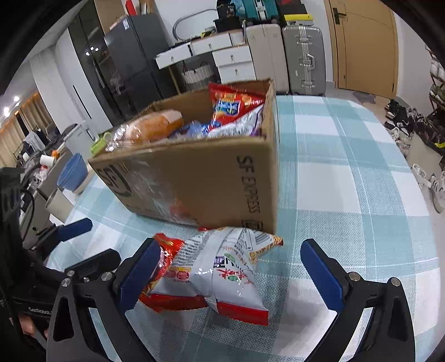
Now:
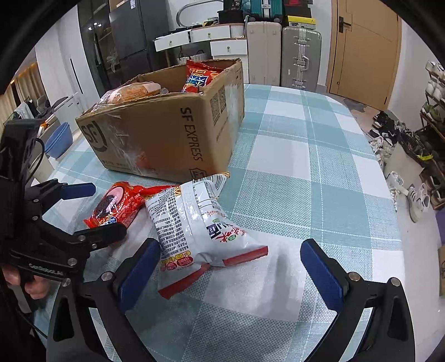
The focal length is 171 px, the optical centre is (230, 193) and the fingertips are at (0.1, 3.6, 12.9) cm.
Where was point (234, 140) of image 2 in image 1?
[279, 174]
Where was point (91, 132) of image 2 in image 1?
[109, 176]
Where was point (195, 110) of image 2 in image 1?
[257, 159]
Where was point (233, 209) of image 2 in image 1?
[291, 260]
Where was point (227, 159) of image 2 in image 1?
[277, 200]
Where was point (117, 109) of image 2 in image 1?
[142, 154]
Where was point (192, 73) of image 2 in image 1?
[220, 98]
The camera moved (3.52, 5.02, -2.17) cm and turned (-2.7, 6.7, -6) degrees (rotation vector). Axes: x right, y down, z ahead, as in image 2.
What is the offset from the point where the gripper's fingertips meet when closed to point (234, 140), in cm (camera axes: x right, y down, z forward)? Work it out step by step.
In image 1: (279, 174)
Lens distortion: small
With the camera's turn undone = (279, 174) rotated by (2.7, -6.7, 6) degrees = (260, 171)
Disparity in y = 171 - 140 = 31 px
Pixels from centre = 171 - 193 = -22 px
Depth = (focal length * move down - pixels from centre * move ahead) / disparity = (171 * 5.02 - (-22) * (-2.17)) / 31 = (858.42 - 47.74) / 31 = 810.68 / 31 = 26.2 cm
Right of the camera ~ 0.7 cm
Down from the camera ~ -8.3 cm
From the fingertips = (right, down, depth) - fingertips = (0.7, -8.3, 26.2) - (0.1, 3.6, 12.9) = (0.6, -11.9, 13.3) cm
Would closing now pinch that exact spot? no
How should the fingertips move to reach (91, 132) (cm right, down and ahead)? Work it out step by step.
In image 1: (109, 176)
Lens distortion: too large to triangulate
Estimated depth ~ 18.1 cm
Right of the camera ~ -20.9 cm
Down from the camera ~ -9.1 cm
From the fingertips = (right, down, depth) - fingertips = (-20.9, -9.1, 18.1) - (0.1, 3.6, 12.9) = (-21.0, -12.7, 5.2) cm
Would closing now pinch that exact spot? no
